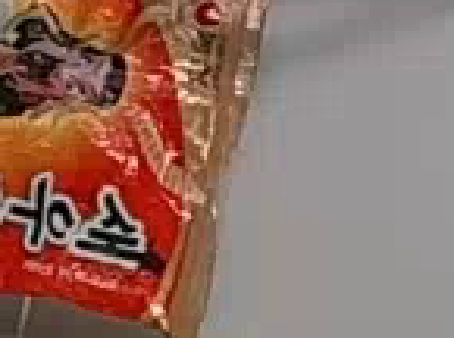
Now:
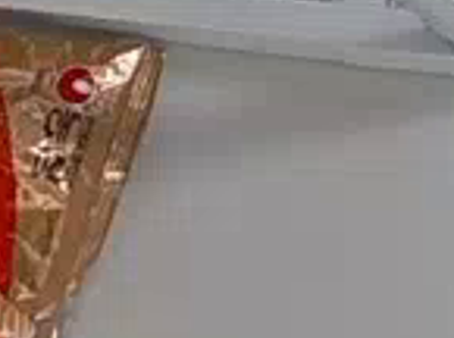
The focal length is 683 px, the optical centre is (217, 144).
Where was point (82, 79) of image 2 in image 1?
[212, 9]
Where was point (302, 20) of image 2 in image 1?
out of view
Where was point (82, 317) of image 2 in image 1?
[232, 189]
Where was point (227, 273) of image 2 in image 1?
[341, 140]
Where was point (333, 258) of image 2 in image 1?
[422, 116]
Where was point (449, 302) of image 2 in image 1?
out of view
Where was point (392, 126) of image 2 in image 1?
out of view
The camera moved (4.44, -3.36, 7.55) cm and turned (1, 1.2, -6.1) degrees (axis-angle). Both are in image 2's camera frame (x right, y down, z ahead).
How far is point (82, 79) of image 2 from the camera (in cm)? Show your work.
Match in image 1: (212, 9)
Lens distortion: small
With the camera's turn undone = (212, 9) rotated by (-1, -1.2, 6.1) degrees = (211, 21)
Shift in x = 211 - 82 = 129 px
Pixels from centre = 211 - 217 = -6 px
Depth = (focal length · move right - pixels from centre · move ahead) / shift = (683 · 4.44 - (-6) · 7.55) / 129 = (3032.52 - (-45.3)) / 129 = 3077.82 / 129 = 23.9 cm
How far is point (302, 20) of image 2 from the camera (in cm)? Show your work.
Match in image 1: out of view, so can't triangulate
Depth ≈ 22.1 cm
